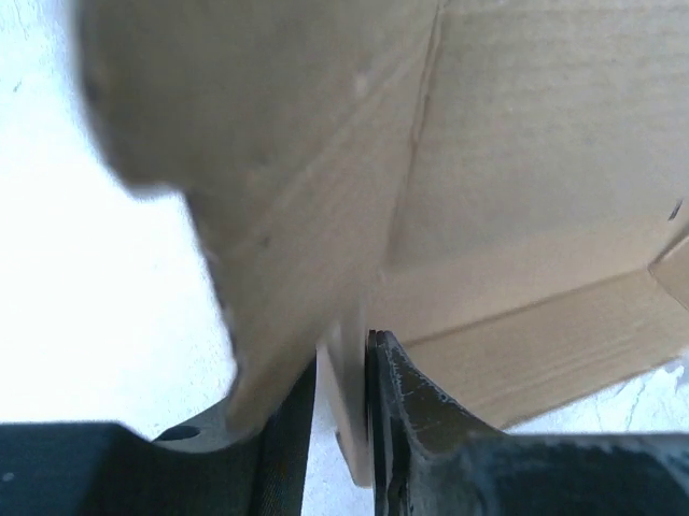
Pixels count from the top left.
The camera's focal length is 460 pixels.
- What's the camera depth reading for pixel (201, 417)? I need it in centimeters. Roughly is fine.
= 8
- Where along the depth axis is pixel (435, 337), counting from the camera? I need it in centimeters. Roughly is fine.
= 20
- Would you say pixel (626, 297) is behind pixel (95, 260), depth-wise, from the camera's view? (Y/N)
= Y.
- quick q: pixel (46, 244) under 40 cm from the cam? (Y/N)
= Y.
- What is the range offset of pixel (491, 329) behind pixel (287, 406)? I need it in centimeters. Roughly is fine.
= 11
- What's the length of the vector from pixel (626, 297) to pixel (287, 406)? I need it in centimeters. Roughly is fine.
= 20
